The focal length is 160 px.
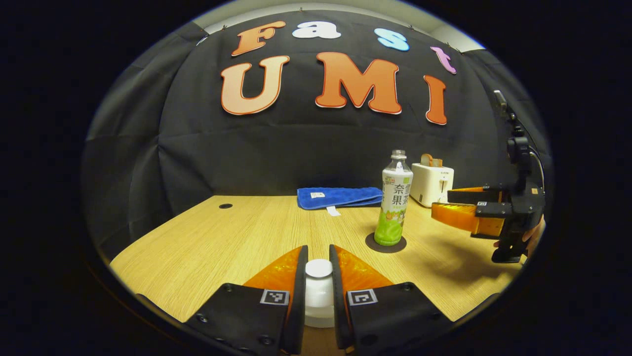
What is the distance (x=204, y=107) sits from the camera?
484mm

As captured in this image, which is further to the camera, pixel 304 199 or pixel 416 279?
pixel 304 199

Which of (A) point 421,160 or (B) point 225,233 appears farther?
(A) point 421,160

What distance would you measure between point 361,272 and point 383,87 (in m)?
0.682

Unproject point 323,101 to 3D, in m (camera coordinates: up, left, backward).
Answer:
(0.348, -0.028, -0.537)

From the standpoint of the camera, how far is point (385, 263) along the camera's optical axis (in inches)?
9.19

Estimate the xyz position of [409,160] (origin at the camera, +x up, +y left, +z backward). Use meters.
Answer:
(0.101, -0.401, -0.596)

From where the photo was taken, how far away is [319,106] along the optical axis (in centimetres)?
54.4

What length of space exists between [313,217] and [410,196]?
0.437 m

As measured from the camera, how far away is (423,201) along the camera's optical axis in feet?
1.523

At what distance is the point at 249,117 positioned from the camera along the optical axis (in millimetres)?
538

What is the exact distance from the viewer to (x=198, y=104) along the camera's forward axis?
0.470 m

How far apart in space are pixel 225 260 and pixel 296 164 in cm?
47.3

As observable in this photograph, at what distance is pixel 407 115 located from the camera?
20.76 inches

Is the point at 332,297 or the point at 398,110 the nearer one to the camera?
the point at 332,297

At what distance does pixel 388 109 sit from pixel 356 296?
66.5cm

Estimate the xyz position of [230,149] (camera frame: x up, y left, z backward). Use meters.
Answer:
(0.146, 0.351, -0.570)

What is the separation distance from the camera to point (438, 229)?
12.24 inches

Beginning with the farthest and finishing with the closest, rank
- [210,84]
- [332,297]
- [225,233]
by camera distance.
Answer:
1. [210,84]
2. [225,233]
3. [332,297]

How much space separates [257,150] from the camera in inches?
23.31

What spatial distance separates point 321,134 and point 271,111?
224 millimetres

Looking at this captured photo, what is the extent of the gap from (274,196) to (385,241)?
0.510m

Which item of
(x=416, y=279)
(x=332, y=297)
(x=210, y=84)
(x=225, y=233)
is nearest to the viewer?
(x=332, y=297)
